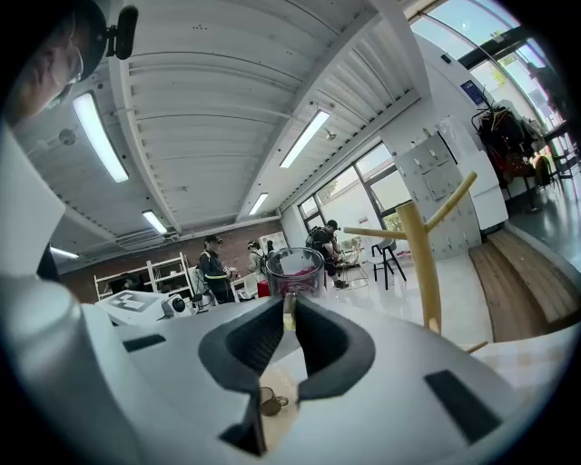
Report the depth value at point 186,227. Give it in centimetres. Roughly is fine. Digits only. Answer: 373
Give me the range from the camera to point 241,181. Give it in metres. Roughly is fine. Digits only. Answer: 2.91
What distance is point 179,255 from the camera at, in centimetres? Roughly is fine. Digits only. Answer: 360
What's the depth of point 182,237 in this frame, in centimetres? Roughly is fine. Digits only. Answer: 364
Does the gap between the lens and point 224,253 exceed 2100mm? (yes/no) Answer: Yes
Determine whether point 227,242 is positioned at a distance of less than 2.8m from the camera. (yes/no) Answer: No
